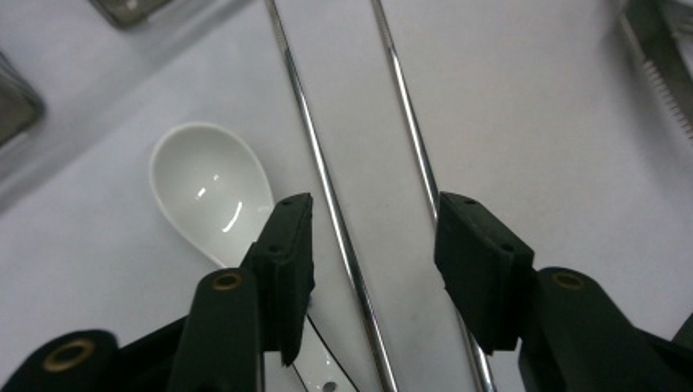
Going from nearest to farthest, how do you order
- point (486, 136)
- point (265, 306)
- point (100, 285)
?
point (265, 306)
point (100, 285)
point (486, 136)

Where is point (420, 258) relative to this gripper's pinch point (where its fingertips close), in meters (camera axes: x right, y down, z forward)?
(0.023, 0.020, 0.044)

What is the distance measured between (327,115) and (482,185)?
80 mm

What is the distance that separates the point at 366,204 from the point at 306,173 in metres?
0.031

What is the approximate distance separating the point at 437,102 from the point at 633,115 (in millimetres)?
102

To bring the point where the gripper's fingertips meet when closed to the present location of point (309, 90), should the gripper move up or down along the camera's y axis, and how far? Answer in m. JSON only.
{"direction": "up", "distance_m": 0.057}

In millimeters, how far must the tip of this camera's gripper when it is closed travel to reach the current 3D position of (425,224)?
54

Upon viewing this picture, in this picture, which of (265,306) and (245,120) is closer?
(265,306)

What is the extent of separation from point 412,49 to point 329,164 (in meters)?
0.072

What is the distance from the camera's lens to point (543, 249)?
0.533 ft

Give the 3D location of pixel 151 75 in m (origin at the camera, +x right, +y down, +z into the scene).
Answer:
(-0.090, -0.056, 0.163)

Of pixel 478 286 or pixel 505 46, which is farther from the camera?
pixel 505 46

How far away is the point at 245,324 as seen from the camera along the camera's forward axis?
5.7 cm

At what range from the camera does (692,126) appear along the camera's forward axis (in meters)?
0.155

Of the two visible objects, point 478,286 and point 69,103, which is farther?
point 69,103

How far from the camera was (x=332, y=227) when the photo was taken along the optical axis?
0.515 ft

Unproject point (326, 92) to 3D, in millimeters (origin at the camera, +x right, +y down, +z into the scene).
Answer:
(-10, -49, 168)

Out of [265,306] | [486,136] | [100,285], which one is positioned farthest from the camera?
[486,136]

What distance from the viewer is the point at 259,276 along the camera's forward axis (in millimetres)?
72

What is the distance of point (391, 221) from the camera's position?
16.0 centimetres

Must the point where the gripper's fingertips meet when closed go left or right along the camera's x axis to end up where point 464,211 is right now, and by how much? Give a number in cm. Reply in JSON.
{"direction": "right", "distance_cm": 2.0}

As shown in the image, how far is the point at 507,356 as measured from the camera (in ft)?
0.503

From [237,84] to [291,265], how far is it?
120mm

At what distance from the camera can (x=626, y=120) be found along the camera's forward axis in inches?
6.99

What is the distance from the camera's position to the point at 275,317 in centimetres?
7.1

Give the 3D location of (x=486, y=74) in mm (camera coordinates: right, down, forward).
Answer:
(70, -61, 176)

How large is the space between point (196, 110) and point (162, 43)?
3.8 centimetres
